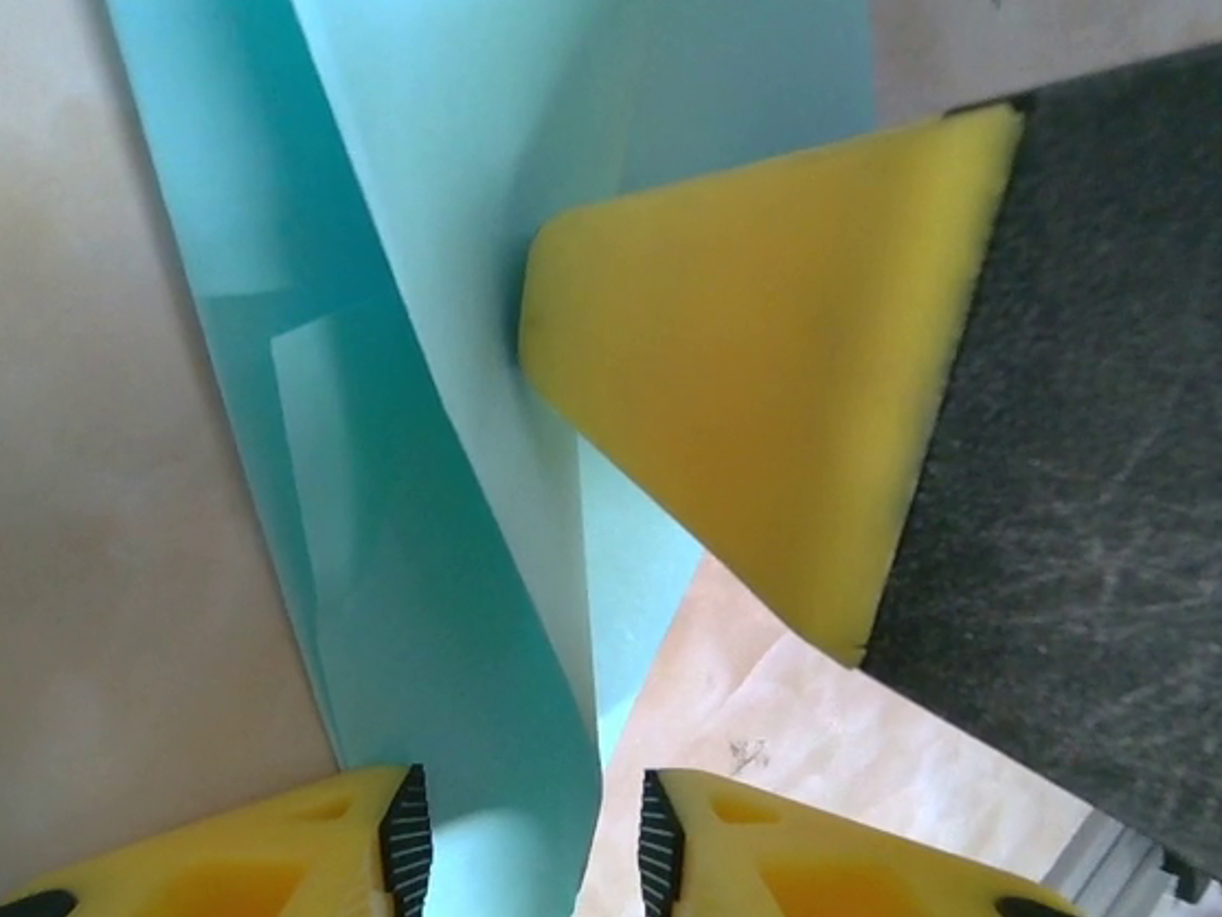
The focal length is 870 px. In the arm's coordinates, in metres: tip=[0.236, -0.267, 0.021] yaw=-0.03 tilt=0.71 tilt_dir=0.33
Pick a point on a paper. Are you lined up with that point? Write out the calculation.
Paper: at (433, 286)
Where the gripper would land if it went straight down: (502, 785)
Error right in the image ≈ -0.009 m
Error up in the image ≈ 0.055 m
Image right, in the arm's axes = (cos(yaw), sin(yaw)) = (cos(-0.03), sin(-0.03)) = (1.000, -0.030)
Image up, in the arm's axes = (-sin(yaw), cos(yaw)) = (0.030, 1.000)
Move = error right · image right + error up · image up = -0.009 · (1.000, -0.030) + 0.055 · (0.030, 1.000) = (-0.007, 0.055) m
Goal = tip + move = (0.236, -0.267) + (-0.007, 0.055) = (0.229, -0.212) m
Distance to move = √((-0.007)² + 0.055²) = 0.055 m
Lined up (within 0.02 m)? 0.055 ≥ 0.02, so no
